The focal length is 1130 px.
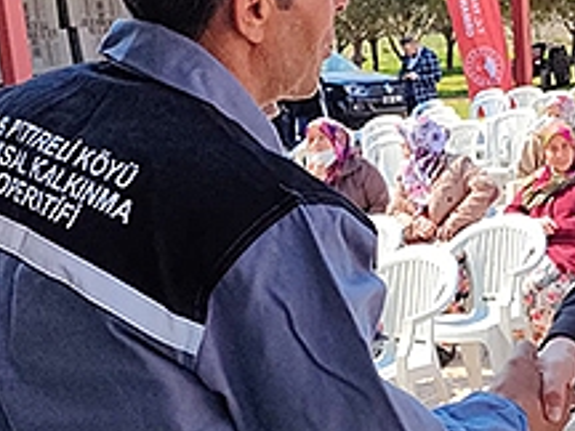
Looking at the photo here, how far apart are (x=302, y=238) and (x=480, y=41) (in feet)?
45.9

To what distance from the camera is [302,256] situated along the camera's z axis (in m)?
1.03

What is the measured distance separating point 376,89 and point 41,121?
21414 millimetres

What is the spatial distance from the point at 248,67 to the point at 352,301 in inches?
11.5

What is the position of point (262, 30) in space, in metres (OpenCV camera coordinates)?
(-0.02, -0.19, 1.18)

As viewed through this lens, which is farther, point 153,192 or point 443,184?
point 443,184

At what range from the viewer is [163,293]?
1.03 meters

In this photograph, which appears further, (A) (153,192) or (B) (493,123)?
(B) (493,123)

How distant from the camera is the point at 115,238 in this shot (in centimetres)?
105

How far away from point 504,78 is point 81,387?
14193 millimetres

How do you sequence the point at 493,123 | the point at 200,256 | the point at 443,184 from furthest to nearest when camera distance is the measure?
the point at 493,123 > the point at 443,184 > the point at 200,256

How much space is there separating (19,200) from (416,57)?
770 inches

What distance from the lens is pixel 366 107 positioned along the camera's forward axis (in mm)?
21972

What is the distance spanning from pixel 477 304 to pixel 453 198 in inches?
52.3

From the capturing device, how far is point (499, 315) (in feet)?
18.1

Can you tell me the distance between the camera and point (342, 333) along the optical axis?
41.2 inches

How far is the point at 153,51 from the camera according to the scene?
1149 millimetres

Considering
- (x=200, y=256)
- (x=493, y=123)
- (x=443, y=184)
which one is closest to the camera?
(x=200, y=256)

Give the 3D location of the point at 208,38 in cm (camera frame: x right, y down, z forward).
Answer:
(-8, -18, 117)

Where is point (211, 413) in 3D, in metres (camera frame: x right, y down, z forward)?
(-0.07, 0.18, 1.07)

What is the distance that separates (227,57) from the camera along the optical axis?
3.87 ft

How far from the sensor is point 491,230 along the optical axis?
19.5 ft
